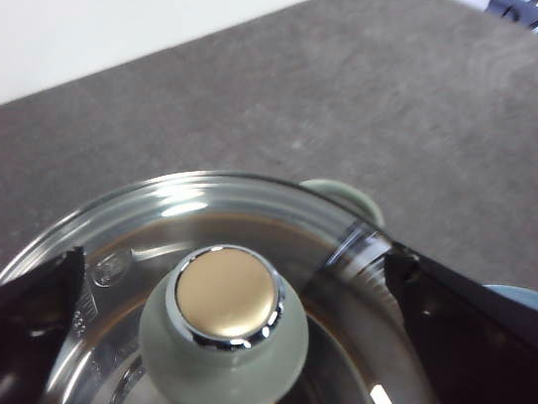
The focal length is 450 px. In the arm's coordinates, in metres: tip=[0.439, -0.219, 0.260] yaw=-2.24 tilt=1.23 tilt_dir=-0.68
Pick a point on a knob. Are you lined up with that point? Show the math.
Knob: at (224, 322)
Where the gripper would land if it went straight down: (234, 352)
Error right in the picture: about -0.004 m
Error up in the picture: about 0.010 m
Picture right, in the arm's axes = (cos(yaw), sin(yaw)) = (cos(-2.24), sin(-2.24)) = (-0.620, -0.784)
Picture up, in the arm's axes = (-sin(yaw), cos(yaw)) = (0.784, -0.620)
Move = error right * picture right + error up * picture up = -0.004 * (-0.620, -0.784) + 0.010 * (0.784, -0.620) = (0.010, -0.003) m
Goal = tip + move = (0.439, -0.219) + (0.010, -0.003) = (0.449, -0.222) m
Distance to move = sqrt(0.010^2 + (-0.003)^2) = 0.010 m
Lined up (within 0.02 m)? 0.010 < 0.02, so yes
